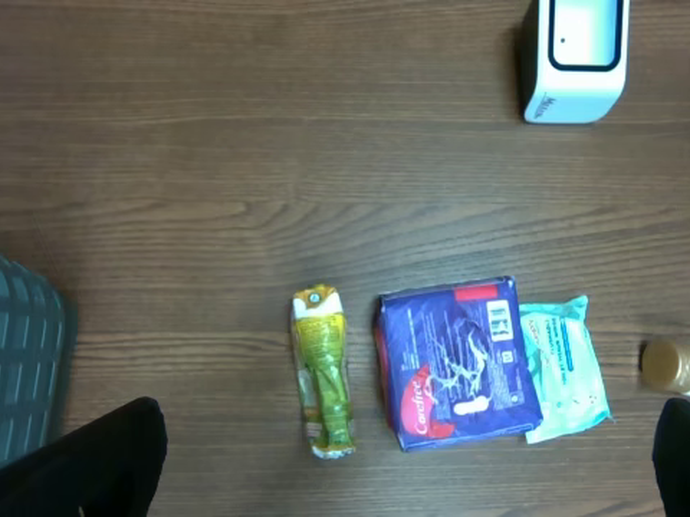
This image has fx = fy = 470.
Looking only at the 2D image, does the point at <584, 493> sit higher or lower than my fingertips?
lower
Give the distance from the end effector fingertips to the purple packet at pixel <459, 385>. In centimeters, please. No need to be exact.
~29 cm
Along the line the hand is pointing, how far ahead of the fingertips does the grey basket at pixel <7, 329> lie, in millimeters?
~189 mm
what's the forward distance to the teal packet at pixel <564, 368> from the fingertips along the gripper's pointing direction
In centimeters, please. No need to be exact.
~26 cm
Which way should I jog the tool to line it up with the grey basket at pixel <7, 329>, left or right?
left
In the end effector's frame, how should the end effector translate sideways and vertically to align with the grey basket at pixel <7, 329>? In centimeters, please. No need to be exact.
left by 27 cm, down by 11 cm
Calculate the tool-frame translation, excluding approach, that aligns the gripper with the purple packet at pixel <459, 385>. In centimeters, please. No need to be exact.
right by 5 cm, down by 18 cm
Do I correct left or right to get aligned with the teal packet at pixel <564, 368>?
right
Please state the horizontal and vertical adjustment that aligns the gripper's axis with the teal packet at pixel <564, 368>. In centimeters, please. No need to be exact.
right by 14 cm, down by 20 cm
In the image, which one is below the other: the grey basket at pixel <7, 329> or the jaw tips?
the jaw tips
